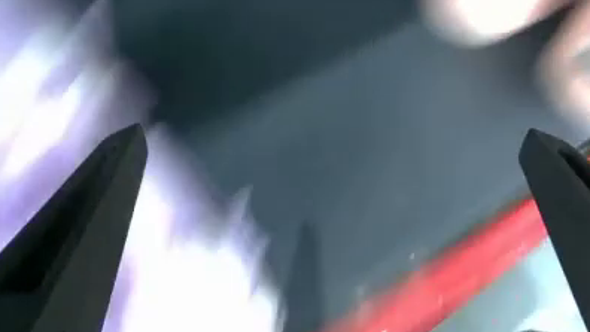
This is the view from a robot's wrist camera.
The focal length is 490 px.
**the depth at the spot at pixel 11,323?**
0.073 meters.

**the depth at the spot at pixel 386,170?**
0.302 meters.

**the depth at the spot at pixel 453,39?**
0.339 meters.

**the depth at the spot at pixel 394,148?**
0.308 meters.

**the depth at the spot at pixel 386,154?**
0.306 meters.

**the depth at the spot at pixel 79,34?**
0.231 meters.

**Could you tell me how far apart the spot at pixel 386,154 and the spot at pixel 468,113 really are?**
0.063 meters.

